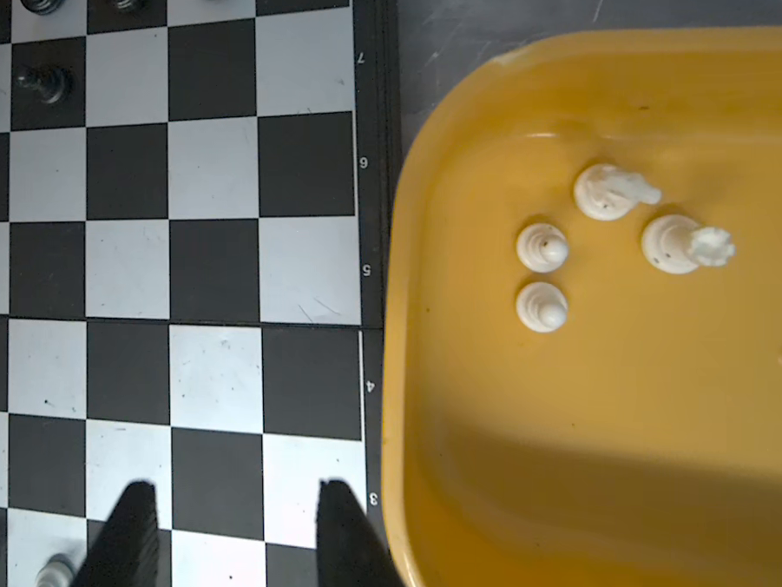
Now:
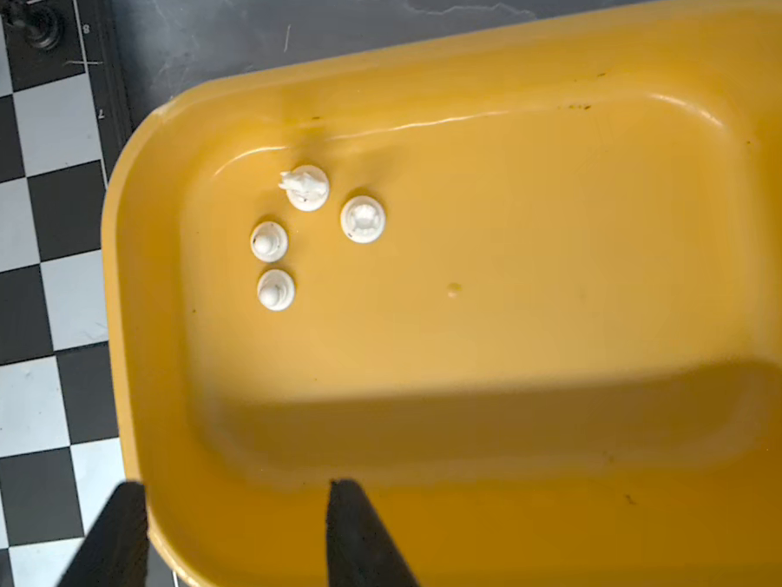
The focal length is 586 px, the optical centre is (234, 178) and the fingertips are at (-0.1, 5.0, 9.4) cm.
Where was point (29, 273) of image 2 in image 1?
[244, 228]
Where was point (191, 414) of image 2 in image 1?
[415, 430]
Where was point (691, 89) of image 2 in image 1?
out of view
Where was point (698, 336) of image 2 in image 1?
out of view
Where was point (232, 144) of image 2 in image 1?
[525, 121]
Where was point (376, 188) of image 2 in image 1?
[700, 209]
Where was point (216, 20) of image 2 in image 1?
out of view
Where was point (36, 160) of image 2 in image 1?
[271, 98]
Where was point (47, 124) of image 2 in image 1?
[291, 59]
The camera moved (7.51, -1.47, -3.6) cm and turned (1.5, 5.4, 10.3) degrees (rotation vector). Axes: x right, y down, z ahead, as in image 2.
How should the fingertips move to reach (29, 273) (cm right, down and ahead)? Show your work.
Same point in image 1: (244, 228)
Lens distortion: small
Without the rotation = (244, 228) rotated by (-1.5, -5.4, -10.3) degrees = (199, 246)
Disparity in x = 199 - 29 = 170 px
Pixels from centre = 199 - 234 = -35 px
Depth = (focal length × move right - pixels from centre × move ahead) / disparity = (586 × 7.51 - (-35) × (-3.6)) / 170 = (4400.86 - 126) / 170 = 4274.86 / 170 = 25.1 cm
Right of the camera ≈ -8.8 cm
Down from the camera ≈ 3.8 cm
From the fingertips = (right, down, depth) - fingertips = (-8.8, 3.8, 25.1) - (-0.1, 5.0, 9.4) = (-8.7, -1.2, 15.7) cm
If I closed now, would that point be between the fingertips? no
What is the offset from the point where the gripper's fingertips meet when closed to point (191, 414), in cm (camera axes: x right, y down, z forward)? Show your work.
Same point in image 1: (415, 430)
Lens distortion: small
Without the rotation = (415, 430) rotated by (-1.5, -5.4, -10.3) degrees = (400, 410)
Disparity in x = 400 - 191 = 209 px
Pixels from centre = 400 - 234 = 166 px
Depth = (focal length × move right - pixels from centre × move ahead) / disparity = (586 × 7.51 - 166 × (-3.6)) / 209 = (4400.86 - (-597.6)) / 209 = 4998.46 / 209 = 23.9 cm
Right of the camera ≈ -1.8 cm
Down from the camera ≈ 9.0 cm
From the fingertips = (right, down, depth) - fingertips = (-1.8, 9.0, 23.9) - (-0.1, 5.0, 9.4) = (-1.7, 4.0, 14.5) cm
If I closed now, would that point be between the fingertips? no
